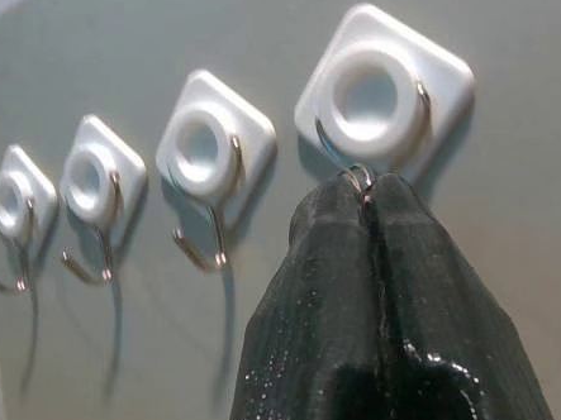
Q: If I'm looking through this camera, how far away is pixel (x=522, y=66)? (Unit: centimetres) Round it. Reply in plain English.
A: It's about 11cm away.
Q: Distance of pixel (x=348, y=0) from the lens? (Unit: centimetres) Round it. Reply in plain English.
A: About 14cm.
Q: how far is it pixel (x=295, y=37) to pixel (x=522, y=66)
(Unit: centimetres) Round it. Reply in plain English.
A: Around 6cm, point to point.
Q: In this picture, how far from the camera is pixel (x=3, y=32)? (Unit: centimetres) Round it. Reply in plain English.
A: Around 24cm.
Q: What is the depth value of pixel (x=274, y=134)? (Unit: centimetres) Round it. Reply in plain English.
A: About 16cm from the camera.
